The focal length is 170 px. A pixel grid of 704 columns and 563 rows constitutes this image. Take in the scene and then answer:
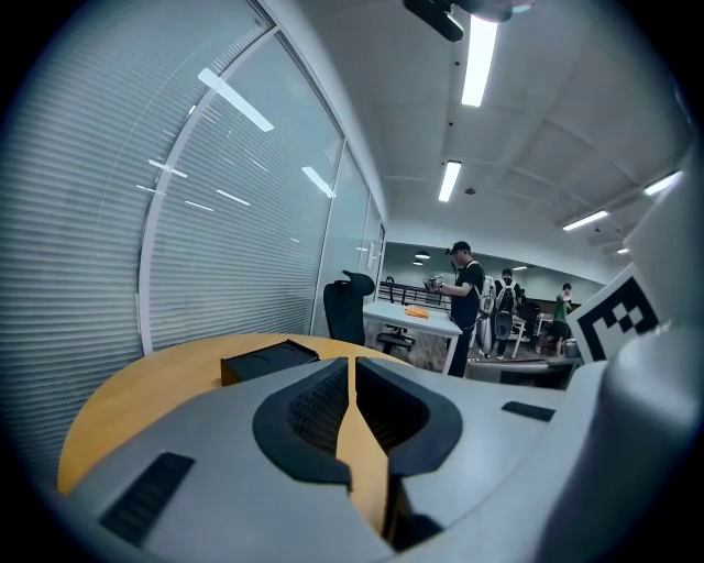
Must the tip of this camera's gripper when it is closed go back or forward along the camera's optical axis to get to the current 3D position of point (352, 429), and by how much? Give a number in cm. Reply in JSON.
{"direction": "forward", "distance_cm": 18.1}

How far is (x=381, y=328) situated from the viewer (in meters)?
3.625

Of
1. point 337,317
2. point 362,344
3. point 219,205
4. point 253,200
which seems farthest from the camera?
point 362,344

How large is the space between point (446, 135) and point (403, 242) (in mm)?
2688

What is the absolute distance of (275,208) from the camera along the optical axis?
2.632 ft

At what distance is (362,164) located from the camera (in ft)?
6.127

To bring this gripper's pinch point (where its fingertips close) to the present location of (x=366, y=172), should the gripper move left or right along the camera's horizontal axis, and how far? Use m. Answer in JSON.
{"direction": "right", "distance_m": 0.215}

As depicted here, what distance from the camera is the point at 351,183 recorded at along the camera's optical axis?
168.0 cm

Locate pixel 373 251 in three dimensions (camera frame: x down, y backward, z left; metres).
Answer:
(-0.586, -3.313, -0.454)

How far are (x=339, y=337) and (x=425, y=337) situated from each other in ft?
10.537

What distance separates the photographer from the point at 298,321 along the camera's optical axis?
1182mm

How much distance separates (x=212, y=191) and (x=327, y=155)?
3.263ft

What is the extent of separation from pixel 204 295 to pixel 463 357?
2088 millimetres

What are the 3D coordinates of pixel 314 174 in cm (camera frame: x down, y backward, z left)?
(-74.7, -104.4, 26.0)

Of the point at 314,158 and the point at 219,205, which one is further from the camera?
the point at 314,158

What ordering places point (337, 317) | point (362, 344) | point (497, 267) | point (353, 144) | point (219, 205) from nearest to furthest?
point (219, 205), point (337, 317), point (362, 344), point (353, 144), point (497, 267)

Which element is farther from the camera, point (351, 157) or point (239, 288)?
point (351, 157)

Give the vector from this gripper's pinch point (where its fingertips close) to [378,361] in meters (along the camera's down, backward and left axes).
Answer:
(-0.003, 0.013, -0.009)

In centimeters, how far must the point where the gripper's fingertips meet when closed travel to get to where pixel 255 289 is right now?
82.7

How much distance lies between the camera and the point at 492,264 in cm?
387.7

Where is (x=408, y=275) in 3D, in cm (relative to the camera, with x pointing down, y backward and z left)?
(-14.5, -494.9, -176.9)

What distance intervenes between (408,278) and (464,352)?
366.2 cm

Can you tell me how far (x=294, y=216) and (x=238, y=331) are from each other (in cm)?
72.0

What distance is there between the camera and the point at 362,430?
0.291 meters

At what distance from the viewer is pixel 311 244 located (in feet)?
3.916

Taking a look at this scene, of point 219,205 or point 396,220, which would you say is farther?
point 396,220

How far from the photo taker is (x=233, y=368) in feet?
1.026
